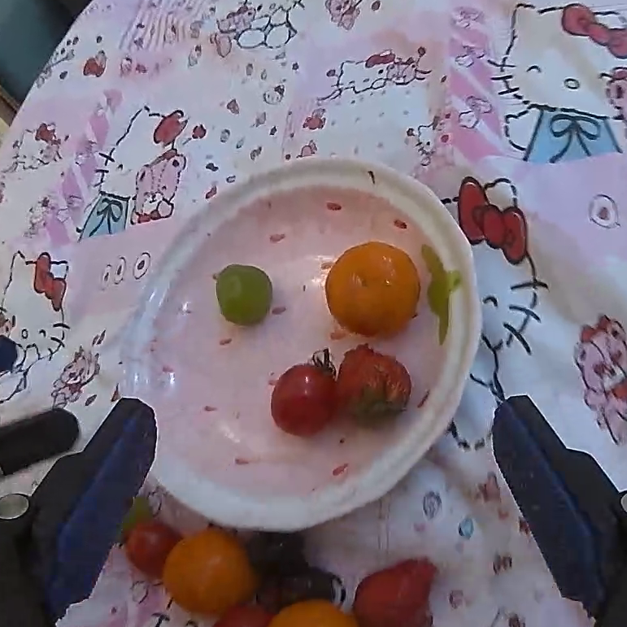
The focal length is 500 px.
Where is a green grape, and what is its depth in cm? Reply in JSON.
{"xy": [242, 285], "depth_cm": 26.2}
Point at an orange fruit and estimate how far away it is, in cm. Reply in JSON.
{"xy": [373, 281], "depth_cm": 22.1}
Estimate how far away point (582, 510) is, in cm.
6.8
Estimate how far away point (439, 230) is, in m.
0.233
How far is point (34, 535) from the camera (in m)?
0.063
